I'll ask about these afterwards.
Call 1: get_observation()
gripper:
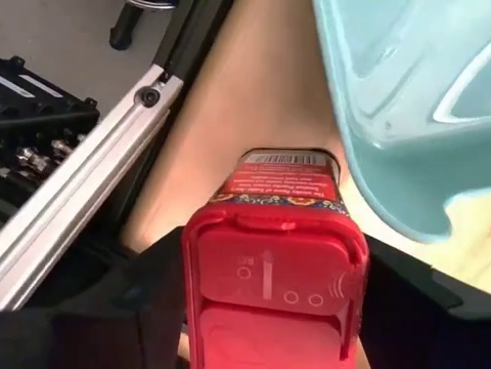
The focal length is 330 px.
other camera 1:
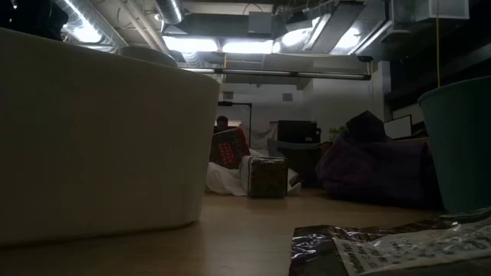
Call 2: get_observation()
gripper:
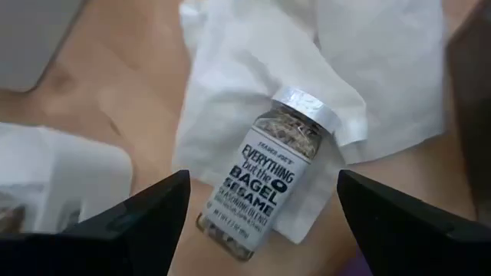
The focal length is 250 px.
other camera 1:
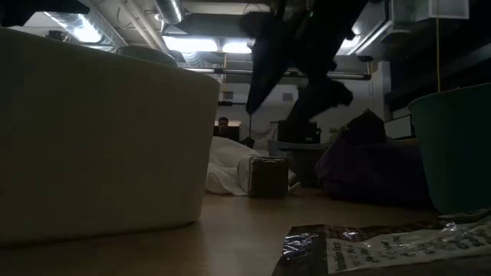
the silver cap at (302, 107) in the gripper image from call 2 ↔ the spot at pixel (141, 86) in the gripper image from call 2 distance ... 160 millimetres
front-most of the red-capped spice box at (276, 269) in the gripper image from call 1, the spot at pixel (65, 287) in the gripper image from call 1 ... the red-capped spice box at (276, 269) in the gripper image from call 1
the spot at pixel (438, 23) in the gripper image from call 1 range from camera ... 161 millimetres
